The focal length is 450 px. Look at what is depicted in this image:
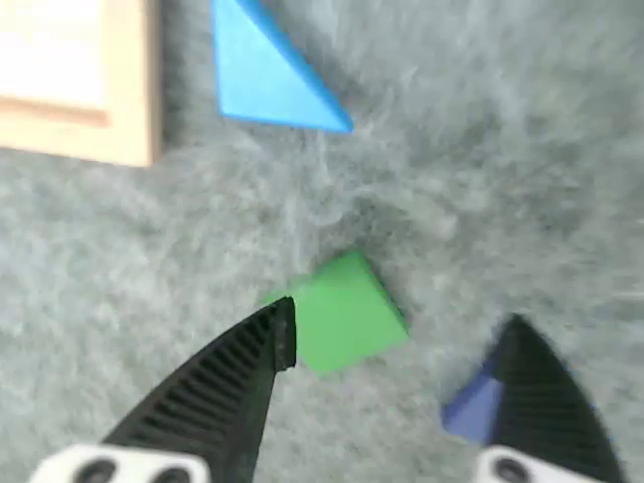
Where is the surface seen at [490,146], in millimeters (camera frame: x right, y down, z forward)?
(43, -26, 124)

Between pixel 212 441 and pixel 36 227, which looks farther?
pixel 36 227

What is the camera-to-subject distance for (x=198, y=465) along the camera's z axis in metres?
0.071

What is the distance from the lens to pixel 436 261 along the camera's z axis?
0.142m

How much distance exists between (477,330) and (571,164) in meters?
0.061

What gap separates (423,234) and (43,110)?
0.364 ft

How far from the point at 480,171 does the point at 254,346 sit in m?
0.078

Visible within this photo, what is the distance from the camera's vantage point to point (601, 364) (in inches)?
6.25

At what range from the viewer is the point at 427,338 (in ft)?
0.513

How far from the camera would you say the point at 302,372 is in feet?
0.543

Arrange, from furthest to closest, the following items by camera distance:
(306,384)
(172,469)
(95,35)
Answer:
(306,384) > (95,35) > (172,469)

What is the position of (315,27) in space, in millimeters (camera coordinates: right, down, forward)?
(-4, -52, 111)

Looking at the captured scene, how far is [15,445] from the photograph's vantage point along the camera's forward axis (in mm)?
190

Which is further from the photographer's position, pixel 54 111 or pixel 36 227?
pixel 36 227

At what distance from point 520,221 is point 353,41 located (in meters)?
0.070

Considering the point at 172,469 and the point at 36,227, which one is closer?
the point at 172,469

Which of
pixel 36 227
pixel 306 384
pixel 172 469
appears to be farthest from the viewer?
pixel 306 384

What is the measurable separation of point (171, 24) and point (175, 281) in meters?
0.077

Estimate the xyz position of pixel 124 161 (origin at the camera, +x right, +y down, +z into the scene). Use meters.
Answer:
(-0.055, -0.021, 0.121)

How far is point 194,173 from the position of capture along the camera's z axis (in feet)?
0.431

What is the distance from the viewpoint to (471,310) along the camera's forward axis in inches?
5.91

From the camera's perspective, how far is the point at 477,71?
0.378 ft

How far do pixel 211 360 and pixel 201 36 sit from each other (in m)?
0.079
